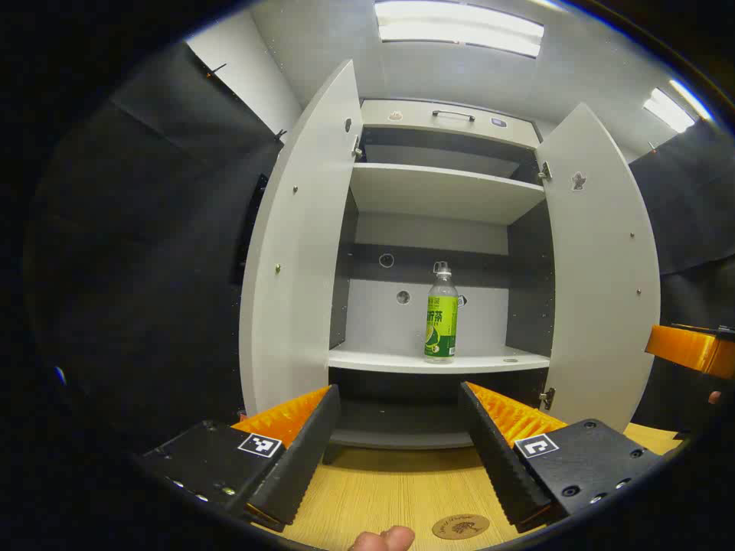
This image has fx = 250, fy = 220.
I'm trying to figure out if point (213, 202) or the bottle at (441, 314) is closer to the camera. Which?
bottle at (441, 314)

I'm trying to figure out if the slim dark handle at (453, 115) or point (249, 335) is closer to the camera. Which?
point (249, 335)

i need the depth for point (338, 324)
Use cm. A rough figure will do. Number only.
55

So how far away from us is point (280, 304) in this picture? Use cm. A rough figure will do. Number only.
22

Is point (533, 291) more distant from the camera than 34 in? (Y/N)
N.

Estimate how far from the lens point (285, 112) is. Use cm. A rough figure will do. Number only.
153

